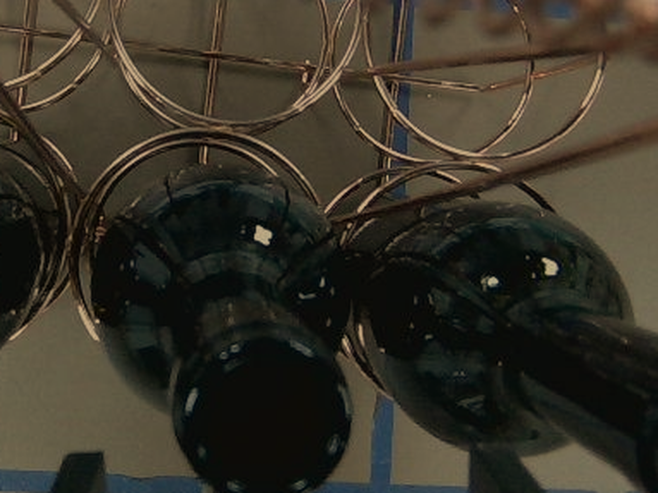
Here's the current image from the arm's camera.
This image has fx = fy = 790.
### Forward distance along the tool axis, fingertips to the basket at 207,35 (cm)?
The basket at 207,35: 22.8cm.

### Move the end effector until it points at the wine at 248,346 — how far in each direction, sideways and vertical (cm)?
Slide 0.8cm left and 3.9cm up.

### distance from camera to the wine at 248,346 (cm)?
It's 12.0cm away.

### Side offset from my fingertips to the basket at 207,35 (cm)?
About 2.1cm left, I think.

